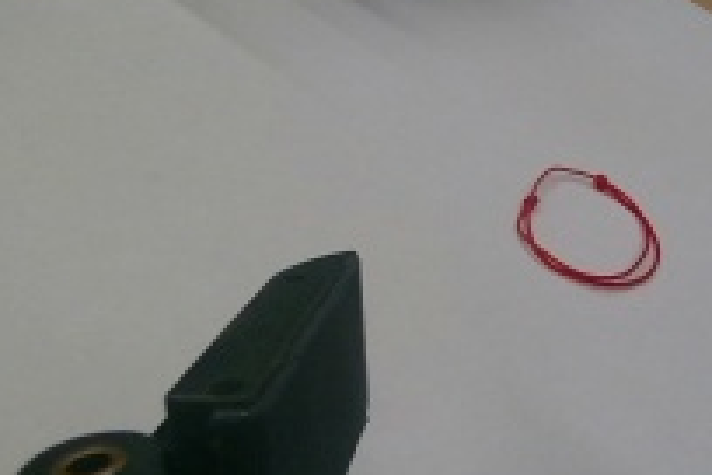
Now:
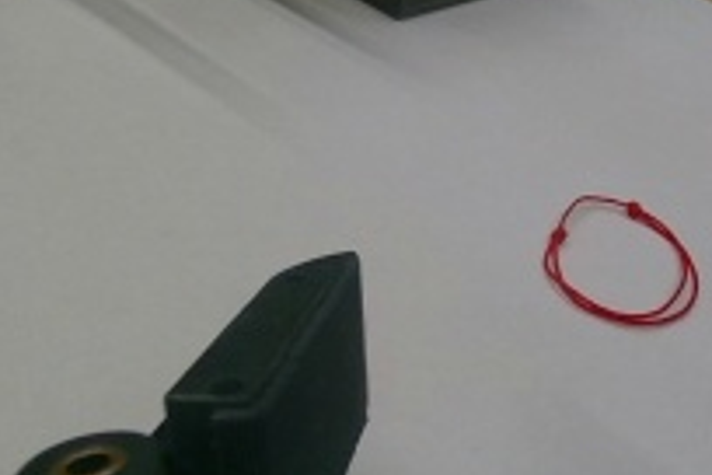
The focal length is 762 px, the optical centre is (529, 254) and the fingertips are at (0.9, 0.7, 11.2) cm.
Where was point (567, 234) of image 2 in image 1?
[538, 200]
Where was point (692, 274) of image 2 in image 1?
[654, 242]
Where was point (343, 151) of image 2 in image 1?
[325, 112]
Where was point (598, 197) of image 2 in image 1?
[568, 168]
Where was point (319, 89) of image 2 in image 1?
[300, 50]
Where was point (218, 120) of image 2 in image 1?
[202, 74]
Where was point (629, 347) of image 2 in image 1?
[596, 310]
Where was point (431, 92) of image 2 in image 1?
[408, 61]
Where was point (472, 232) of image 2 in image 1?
[449, 194]
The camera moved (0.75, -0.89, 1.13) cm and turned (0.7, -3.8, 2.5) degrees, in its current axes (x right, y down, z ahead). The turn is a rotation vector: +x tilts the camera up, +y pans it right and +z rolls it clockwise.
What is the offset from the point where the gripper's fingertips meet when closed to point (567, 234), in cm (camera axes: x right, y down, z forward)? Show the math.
Match in image 1: (538, 200)
Lens distortion: small
With the camera's turn undone = (538, 200) rotated by (-0.7, 3.8, -2.5) degrees = (586, 208)
Disparity in y = 208 − 234 = -26 px
Pixels from centre = 208 − 254 = -46 px
Depth = (focal length × move down − pixels from centre × move ahead) ÷ disparity = (762 × (-0.89) − (-46) × 1.13) ÷ (-26) = (-678.18 − (-51.98)) ÷ (-26) = -626.2 ÷ (-26) = 24.1 cm
Right of the camera = (x − centre x) × depth ÷ focal length = (567 − 529) × 24.1 ÷ 762 = 1.2 cm
Down from the camera = (y − centre y) × depth ÷ focal length = (234 − 254) × 24.1 ÷ 762 = -0.6 cm
Offset = (right, down, depth) − fingertips = (1.2, -0.6, 24.1) − (0.9, 0.7, 11.2) = (0.3, -1.3, 12.9) cm
Would closing now pinch that exact spot? no
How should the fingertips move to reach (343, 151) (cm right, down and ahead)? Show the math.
Match in image 1: (325, 112)
Lens distortion: small
With the camera's turn undone = (325, 112) rotated by (-0.7, 3.8, -2.5) degrees = (373, 132)
Disparity in x = 373 − 343 = 30 px
Pixels from centre = 373 − 529 = -156 px
Depth = (focal length × move right − pixels from centre × move ahead) ÷ disparity = (762 × 0.75 − (-156) × 1.13) ÷ 30 = (571.5 − (-176.28)) ÷ 30 = 747.78 ÷ 30 = 24.9 cm
Right of the camera = (x − centre x) × depth ÷ focal length = (343 − 529) × 24.9 ÷ 762 = -6.1 cm
Down from the camera = (y − centre y) × depth ÷ focal length = (151 − 254) × 24.9 ÷ 762 = -3.4 cm
Offset = (right, down, depth) − fingertips = (-6.1, -3.4, 24.9) − (0.9, 0.7, 11.2) = (-7.0, -4.1, 13.7) cm
Would closing now pinch that exact spot? no
